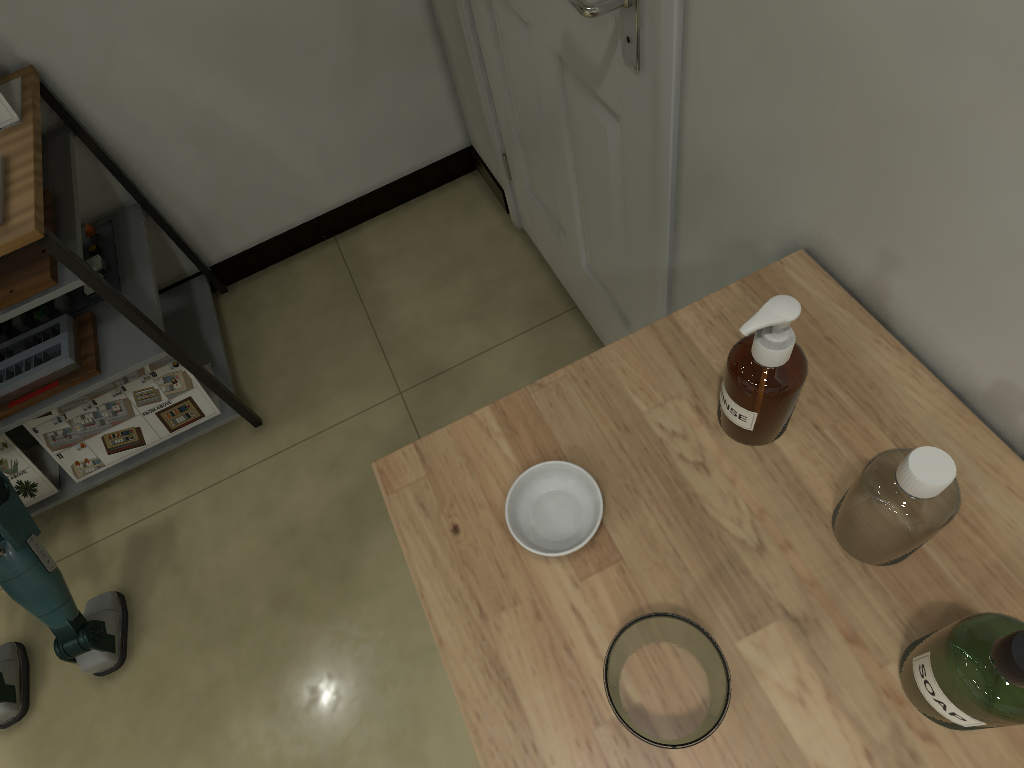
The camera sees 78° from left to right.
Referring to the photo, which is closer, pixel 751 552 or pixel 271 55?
pixel 751 552

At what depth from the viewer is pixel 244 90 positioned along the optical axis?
5.572ft

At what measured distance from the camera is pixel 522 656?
51.5cm

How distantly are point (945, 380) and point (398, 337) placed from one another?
1.508m

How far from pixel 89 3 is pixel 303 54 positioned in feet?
1.558

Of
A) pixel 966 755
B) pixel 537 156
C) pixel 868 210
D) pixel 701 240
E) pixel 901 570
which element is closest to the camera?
pixel 966 755

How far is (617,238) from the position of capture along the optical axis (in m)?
1.242

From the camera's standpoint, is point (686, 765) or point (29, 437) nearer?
point (686, 765)

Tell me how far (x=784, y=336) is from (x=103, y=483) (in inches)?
76.55

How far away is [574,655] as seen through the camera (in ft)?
1.667

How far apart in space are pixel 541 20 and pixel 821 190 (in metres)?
0.681

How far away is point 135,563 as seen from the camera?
1.662 meters

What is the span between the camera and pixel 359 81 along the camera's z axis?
71.19 inches

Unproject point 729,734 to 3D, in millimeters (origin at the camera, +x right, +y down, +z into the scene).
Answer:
(158, 255, 462)

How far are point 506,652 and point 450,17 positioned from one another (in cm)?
158.8

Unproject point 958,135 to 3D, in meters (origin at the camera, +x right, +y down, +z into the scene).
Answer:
(0.311, -0.173, 0.443)

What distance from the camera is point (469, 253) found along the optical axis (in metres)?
2.003

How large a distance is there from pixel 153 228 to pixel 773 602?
1.977 meters

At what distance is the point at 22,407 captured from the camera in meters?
1.453

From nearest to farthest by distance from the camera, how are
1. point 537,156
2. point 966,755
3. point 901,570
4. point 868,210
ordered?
point 966,755
point 901,570
point 868,210
point 537,156

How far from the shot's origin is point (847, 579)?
49.9cm

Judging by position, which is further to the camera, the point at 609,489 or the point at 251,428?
the point at 251,428

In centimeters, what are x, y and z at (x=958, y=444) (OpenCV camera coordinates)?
(37.6, 5.1, 53.6)
